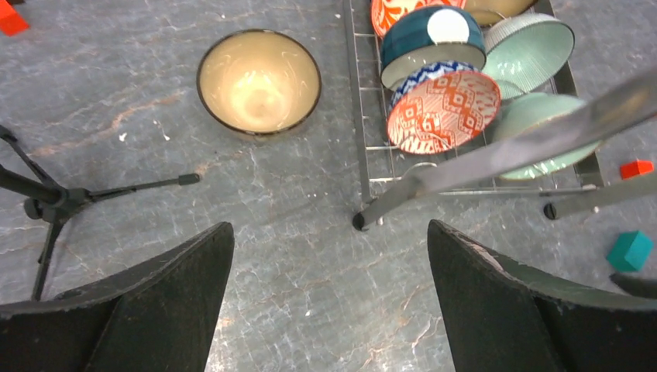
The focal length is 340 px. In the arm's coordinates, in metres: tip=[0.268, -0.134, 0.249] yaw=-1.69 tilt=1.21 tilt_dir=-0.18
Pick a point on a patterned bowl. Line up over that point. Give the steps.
Patterned bowl: at (441, 115)
Going straight down, the gripper lands at: (298, 270)
Offset right in the image ≈ 0.162 m
Offset up in the image ≈ 0.176 m
Image right, in the arm's axes = (cos(yaw), sin(yaw)) = (cos(-1.69), sin(-1.69)) = (-0.119, -0.993)
Image up, in the arm's axes = (-sin(yaw), cos(yaw)) = (0.993, -0.119)
Move = offset right * image right + offset up * image up = 0.162 * (-0.119, -0.993) + 0.176 * (0.993, -0.119) = (0.155, -0.182) m
Target = tip + move = (0.268, -0.134) + (0.155, -0.182) = (0.423, -0.316) m
Length of the move = sqrt(0.155^2 + (-0.182)^2) = 0.239 m
Lined up already (within 0.02 m)? 0.239 >= 0.02, so no
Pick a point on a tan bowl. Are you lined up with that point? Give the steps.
Tan bowl: at (259, 80)
Going straight down, the gripper lands at: (298, 270)
Offset right in the image ≈ -0.054 m
Offset up in the image ≈ 0.220 m
Image right, in the arm's axes = (cos(yaw), sin(yaw)) = (cos(-1.69), sin(-1.69)) = (-0.119, -0.993)
Image up, in the arm's axes = (-sin(yaw), cos(yaw)) = (0.993, -0.119)
Move = offset right * image right + offset up * image up = -0.054 * (-0.119, -0.993) + 0.220 * (0.993, -0.119) = (0.225, 0.027) m
Target = tip + move = (0.268, -0.134) + (0.225, 0.027) = (0.493, -0.107) m
Length of the move = sqrt(0.225^2 + 0.027^2) = 0.227 m
Lined up (within 0.02 m)? 0.227 >= 0.02, so no
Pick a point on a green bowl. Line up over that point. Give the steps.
Green bowl: at (537, 108)
Going straight down, the gripper lands at: (298, 270)
Offset right in the image ≈ 0.226 m
Offset up in the image ≈ 0.148 m
Image right, in the arm's axes = (cos(yaw), sin(yaw)) = (cos(-1.69), sin(-1.69)) = (-0.119, -0.993)
Image up, in the arm's axes = (-sin(yaw), cos(yaw)) = (0.993, -0.119)
Move = offset right * image right + offset up * image up = 0.226 * (-0.119, -0.993) + 0.148 * (0.993, -0.119) = (0.120, -0.242) m
Target = tip + move = (0.268, -0.134) + (0.120, -0.242) = (0.388, -0.376) m
Length of the move = sqrt(0.120^2 + (-0.242)^2) = 0.270 m
Lined up already (within 0.02 m)? 0.270 >= 0.02, so no
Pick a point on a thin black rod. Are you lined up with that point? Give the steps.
Thin black rod: at (15, 182)
Going straight down, the gripper lands at: (298, 270)
Offset right in the image ≈ -0.228 m
Offset up in the image ≈ 0.058 m
Image right, in the arm's axes = (cos(yaw), sin(yaw)) = (cos(-1.69), sin(-1.69)) = (-0.119, -0.993)
Image up, in the arm's axes = (-sin(yaw), cos(yaw)) = (0.993, -0.119)
Move = offset right * image right + offset up * image up = -0.228 * (-0.119, -0.993) + 0.058 * (0.993, -0.119) = (0.085, 0.220) m
Target = tip + move = (0.268, -0.134) + (0.085, 0.220) = (0.353, 0.086) m
Length of the move = sqrt(0.085^2 + 0.220^2) = 0.236 m
Lined up (within 0.02 m)? 0.236 >= 0.02, so no
